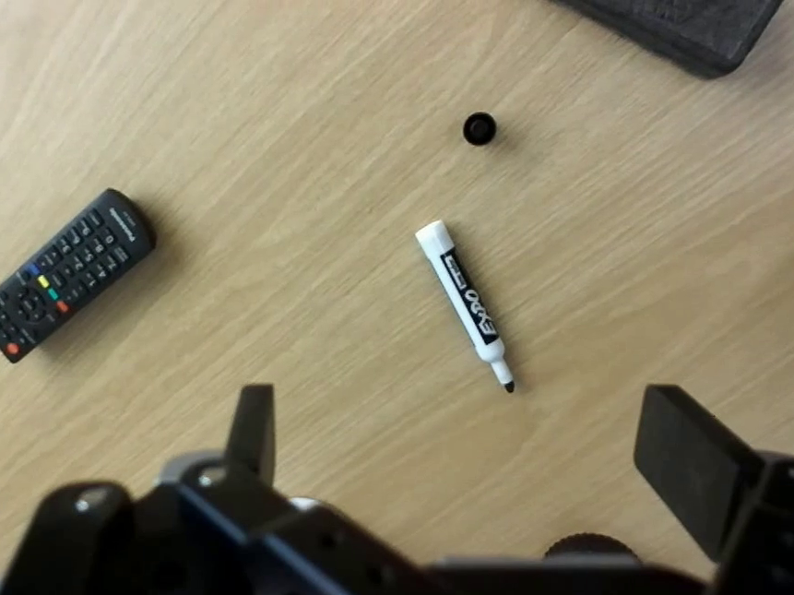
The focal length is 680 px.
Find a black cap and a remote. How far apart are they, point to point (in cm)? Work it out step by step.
Black cap: at (479, 129), depth ≈ 37.7 cm
Remote: at (65, 276), depth ≈ 47.1 cm
Gap in the image plane ≈ 27.7 cm
Depth gap = 47.1 - 37.7 = 9.4 cm
Distance = sqrt(gap in the image plane^2 + depth gap^2) = sqrt(27.7^2 + 9.4^2) = 29.3 cm
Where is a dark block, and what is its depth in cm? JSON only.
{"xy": [681, 27], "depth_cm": 34.0}
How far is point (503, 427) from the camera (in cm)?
45.6
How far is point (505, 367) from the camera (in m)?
0.432
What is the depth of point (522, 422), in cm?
45.1
